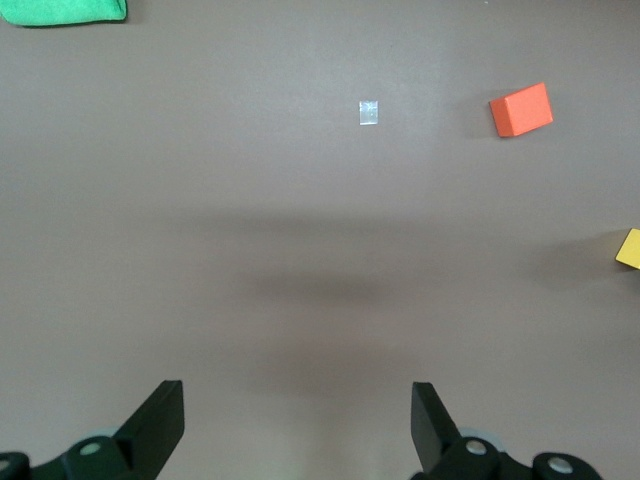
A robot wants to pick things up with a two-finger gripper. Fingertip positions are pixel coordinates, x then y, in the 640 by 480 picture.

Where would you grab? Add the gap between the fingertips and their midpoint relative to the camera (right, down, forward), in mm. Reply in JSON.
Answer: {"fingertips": [[513, 79], [519, 141]], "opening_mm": 78, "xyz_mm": [249, -171, 495]}

